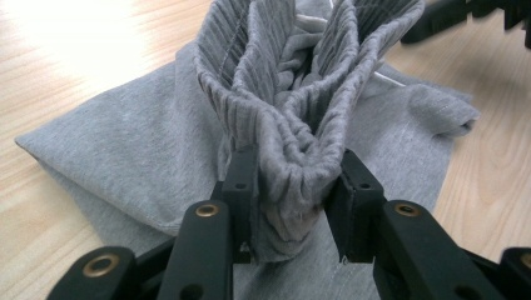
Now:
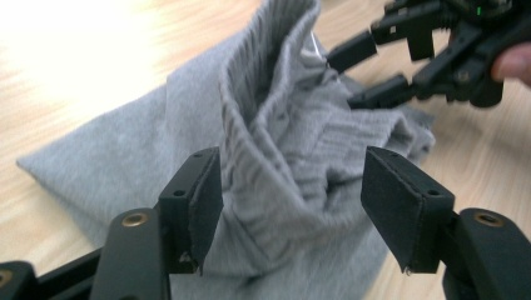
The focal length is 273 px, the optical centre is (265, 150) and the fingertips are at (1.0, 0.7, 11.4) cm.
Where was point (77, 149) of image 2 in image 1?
[78, 126]
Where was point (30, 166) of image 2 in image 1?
[29, 143]
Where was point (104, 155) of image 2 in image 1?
[108, 133]
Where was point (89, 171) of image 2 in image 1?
[90, 148]
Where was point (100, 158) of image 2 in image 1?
[103, 135]
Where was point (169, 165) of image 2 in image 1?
[179, 145]
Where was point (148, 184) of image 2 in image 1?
[155, 164]
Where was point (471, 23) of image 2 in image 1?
out of view
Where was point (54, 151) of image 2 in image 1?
[54, 128]
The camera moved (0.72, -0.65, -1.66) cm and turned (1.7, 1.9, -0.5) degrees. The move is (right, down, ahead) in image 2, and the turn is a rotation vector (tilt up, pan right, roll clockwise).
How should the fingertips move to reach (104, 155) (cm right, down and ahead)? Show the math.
In image 1: (108, 133)
Lens distortion: small, but the shift is too small to rely on once the turn is undone
Depth by eye ~ 15.5 cm
Right of the camera = (x - centre x) * depth / focal length = (104 - 265) * 15.5 / 273 = -9.1 cm
Down from the camera = (y - centre y) * depth / focal length = (155 - 150) * 15.5 / 273 = 0.3 cm
Offset = (right, down, depth) - fingertips = (-9.1, 0.3, 15.5) - (1.0, 0.7, 11.4) = (-10.1, -0.4, 4.1) cm
Is that point where the fingertips would close? no
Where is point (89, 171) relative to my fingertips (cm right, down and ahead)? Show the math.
In image 1: (90, 148)
Lens distortion: small, but the shift is too small to rely on once the turn is undone
Depth by eye ~ 14.6 cm
Right of the camera = (x - centre x) * depth / focal length = (89 - 265) * 14.6 / 273 = -9.4 cm
Down from the camera = (y - centre y) * depth / focal length = (171 - 150) * 14.6 / 273 = 1.1 cm
Offset = (right, down, depth) - fingertips = (-9.4, 1.1, 14.6) - (1.0, 0.7, 11.4) = (-10.4, 0.4, 3.2) cm
Is that point where the fingertips would close? no
